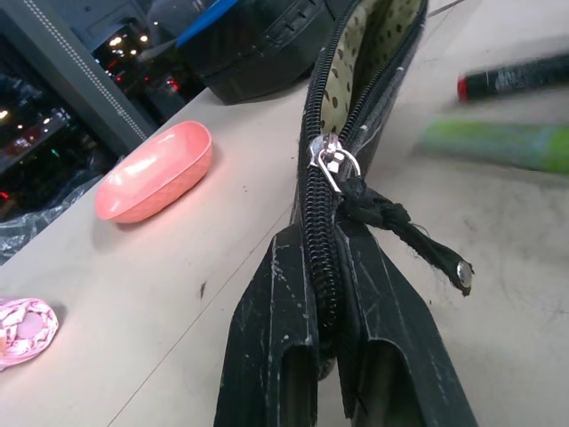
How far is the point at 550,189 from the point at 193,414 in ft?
0.738

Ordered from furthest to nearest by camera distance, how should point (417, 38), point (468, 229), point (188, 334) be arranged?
point (188, 334), point (468, 229), point (417, 38)

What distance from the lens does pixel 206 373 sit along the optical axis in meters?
0.204

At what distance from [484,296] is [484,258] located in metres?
0.022

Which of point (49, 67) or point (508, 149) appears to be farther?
point (49, 67)

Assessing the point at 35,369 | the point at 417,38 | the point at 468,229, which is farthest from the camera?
the point at 35,369

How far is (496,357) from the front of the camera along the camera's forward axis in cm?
14.0

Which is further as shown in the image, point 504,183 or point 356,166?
point 504,183

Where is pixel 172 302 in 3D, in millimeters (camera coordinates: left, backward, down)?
(86, -266, 66)

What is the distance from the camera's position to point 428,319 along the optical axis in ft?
0.200

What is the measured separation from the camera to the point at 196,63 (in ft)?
1.533

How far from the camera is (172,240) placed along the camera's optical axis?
13.09 inches

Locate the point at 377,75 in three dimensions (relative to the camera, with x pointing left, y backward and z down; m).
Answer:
(-0.032, -0.121, -0.049)

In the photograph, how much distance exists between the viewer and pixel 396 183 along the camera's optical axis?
237 millimetres

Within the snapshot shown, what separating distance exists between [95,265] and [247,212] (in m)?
0.194

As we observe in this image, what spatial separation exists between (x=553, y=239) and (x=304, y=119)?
14.1 cm

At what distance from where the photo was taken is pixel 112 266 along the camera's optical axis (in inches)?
14.01

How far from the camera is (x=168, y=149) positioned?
439 mm

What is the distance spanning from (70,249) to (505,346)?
468mm

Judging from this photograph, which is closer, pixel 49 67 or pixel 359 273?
pixel 359 273

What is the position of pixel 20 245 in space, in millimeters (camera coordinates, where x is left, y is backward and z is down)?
(577, -747, 66)

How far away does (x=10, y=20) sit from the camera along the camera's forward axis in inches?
24.97

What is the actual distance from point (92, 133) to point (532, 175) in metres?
0.921
